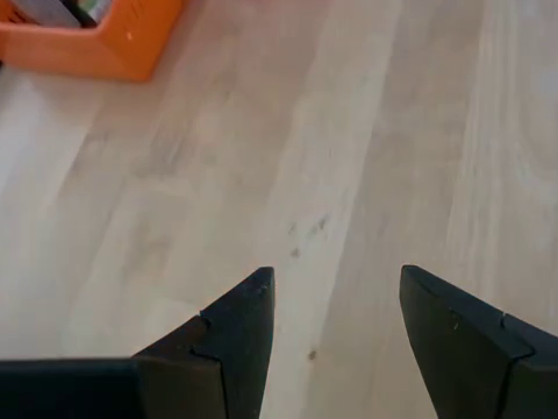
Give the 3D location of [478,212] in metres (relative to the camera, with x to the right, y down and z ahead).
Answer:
(0.097, 0.001, 0.178)

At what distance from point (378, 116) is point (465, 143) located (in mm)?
49

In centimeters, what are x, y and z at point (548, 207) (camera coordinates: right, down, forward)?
(12.8, -0.1, 17.0)

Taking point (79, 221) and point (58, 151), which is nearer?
point (79, 221)

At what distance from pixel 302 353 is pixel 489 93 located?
0.168 metres

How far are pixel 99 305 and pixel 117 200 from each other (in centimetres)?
6.3

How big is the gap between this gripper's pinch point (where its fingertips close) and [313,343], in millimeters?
81

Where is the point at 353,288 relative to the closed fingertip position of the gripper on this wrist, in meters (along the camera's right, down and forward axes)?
(0.020, 0.018, 0.072)

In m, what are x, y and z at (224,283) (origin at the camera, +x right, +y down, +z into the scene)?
(-0.028, 0.039, 0.199)

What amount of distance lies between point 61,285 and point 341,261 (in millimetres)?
164

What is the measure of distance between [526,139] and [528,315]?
8.8 centimetres

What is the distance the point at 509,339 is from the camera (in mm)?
62

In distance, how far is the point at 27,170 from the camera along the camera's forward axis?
265 mm

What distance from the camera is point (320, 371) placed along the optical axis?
17.2 cm

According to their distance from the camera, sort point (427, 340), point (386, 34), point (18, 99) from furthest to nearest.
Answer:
point (18, 99) > point (386, 34) > point (427, 340)

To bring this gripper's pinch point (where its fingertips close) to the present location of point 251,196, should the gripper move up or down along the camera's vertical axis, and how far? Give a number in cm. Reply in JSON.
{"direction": "up", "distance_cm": 2.8}

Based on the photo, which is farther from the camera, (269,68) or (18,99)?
(18,99)

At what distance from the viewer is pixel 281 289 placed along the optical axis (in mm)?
190

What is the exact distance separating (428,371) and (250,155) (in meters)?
0.162

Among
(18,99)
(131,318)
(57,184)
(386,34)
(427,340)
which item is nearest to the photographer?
(427,340)

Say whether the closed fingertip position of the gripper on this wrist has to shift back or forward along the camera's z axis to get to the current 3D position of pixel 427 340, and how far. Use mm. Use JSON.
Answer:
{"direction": "back", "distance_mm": 23}

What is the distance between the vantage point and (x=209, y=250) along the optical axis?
20.8cm

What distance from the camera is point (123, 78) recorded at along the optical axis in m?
0.262

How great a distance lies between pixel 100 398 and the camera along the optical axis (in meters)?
0.038

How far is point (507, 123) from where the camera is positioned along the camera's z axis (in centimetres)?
18.9

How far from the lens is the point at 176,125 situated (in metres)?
0.245

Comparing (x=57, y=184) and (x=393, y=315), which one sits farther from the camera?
(x=57, y=184)
